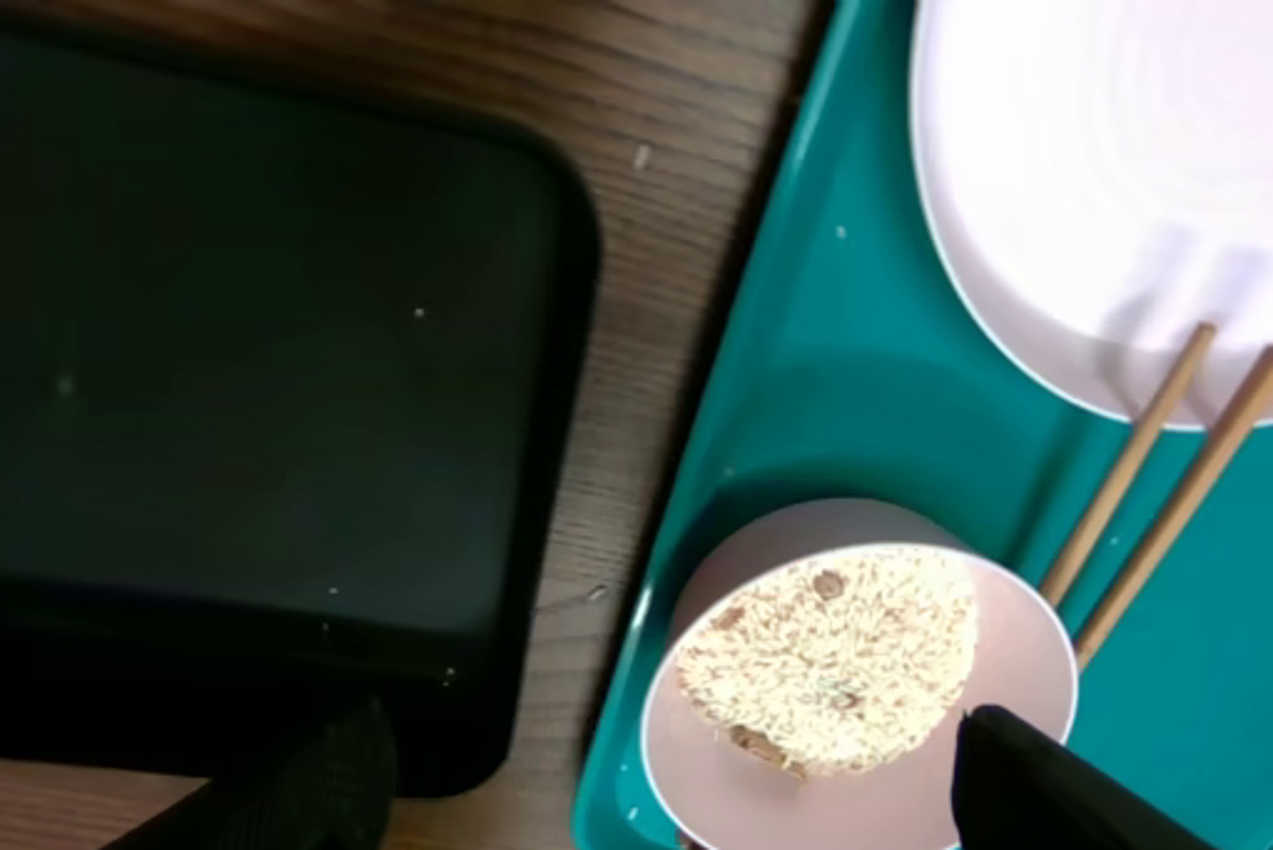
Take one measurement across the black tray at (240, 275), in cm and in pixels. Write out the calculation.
Physical size ≈ 18.7 cm
Edges: (178, 770), (243, 72)
Size in pixels = √((243 - 178)² + (770 - 72)²) = 701 px
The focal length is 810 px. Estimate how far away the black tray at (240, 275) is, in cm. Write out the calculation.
Distance from the camera = focal length · physical size / size in pixels = 810 · 18.7 / 701 = 21.6 cm
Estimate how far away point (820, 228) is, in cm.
20.6
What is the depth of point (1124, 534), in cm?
25.4
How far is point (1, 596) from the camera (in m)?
0.237
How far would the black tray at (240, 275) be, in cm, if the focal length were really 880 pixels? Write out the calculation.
Distance from the camera = focal length · physical size / size in pixels = 880 · 18.7 / 701 = 23.5 cm
